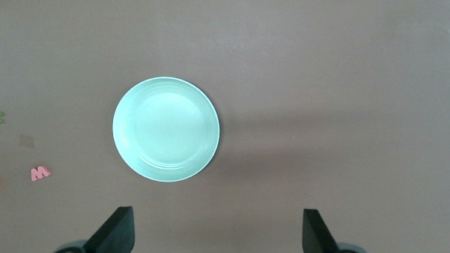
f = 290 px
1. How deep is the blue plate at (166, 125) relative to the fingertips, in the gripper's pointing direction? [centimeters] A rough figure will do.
About 39 centimeters
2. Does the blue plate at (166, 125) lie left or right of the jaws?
Left
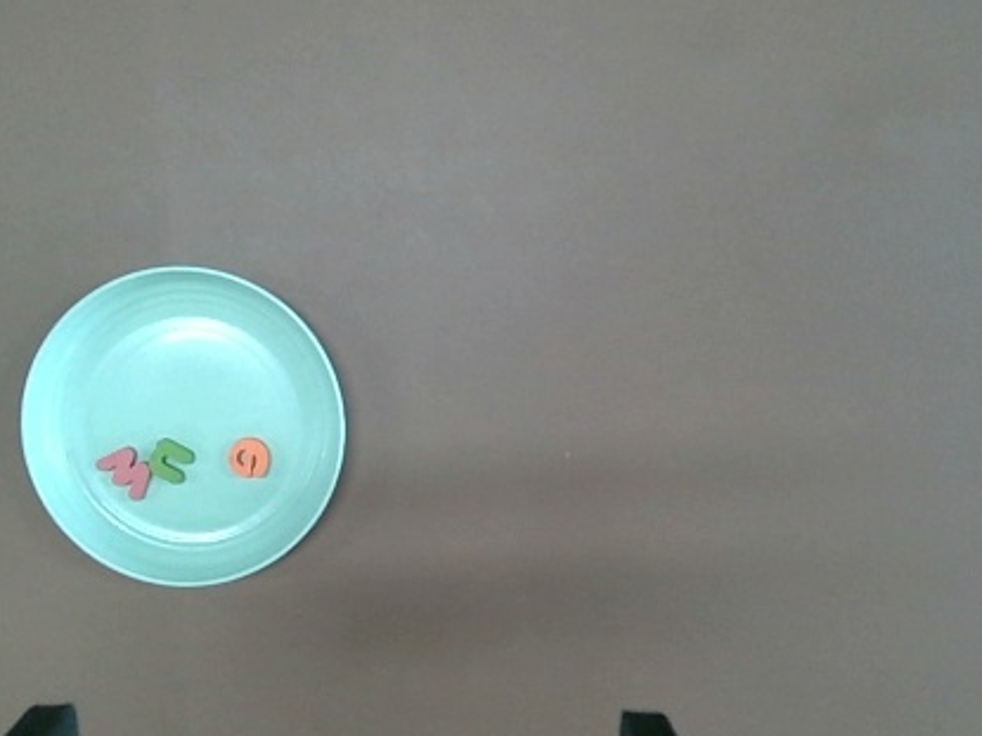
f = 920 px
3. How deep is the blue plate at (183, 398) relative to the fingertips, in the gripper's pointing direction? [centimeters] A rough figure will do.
About 42 centimeters
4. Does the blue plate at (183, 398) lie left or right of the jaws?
Left
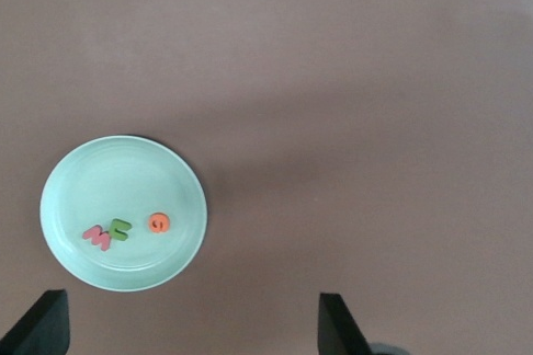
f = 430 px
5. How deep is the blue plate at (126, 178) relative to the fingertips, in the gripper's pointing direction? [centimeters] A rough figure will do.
About 36 centimeters
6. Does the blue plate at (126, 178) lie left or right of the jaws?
Left
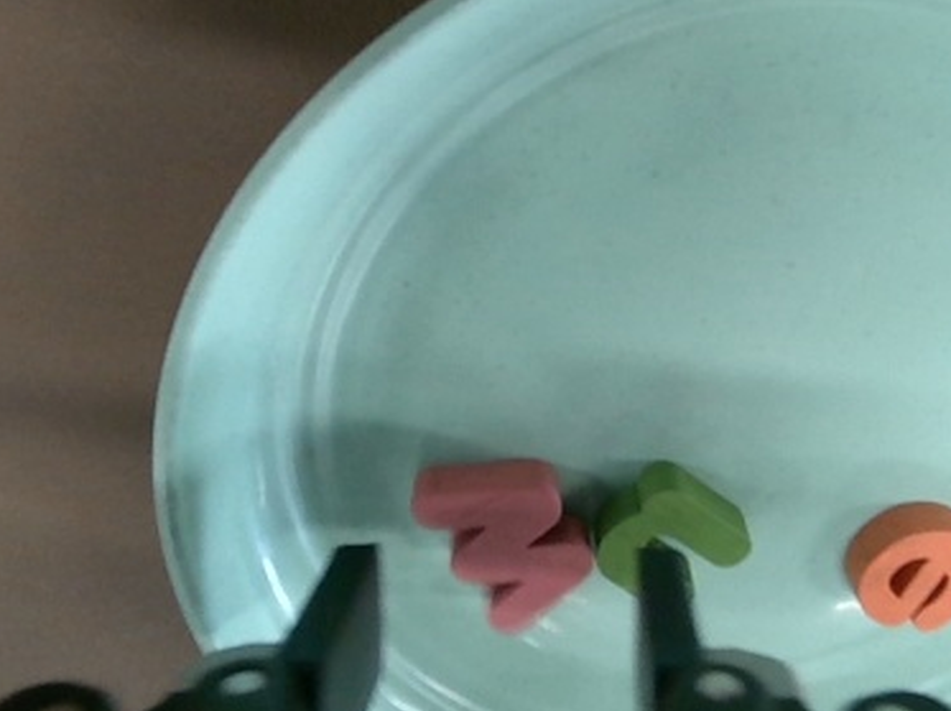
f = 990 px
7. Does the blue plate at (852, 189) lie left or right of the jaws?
Right
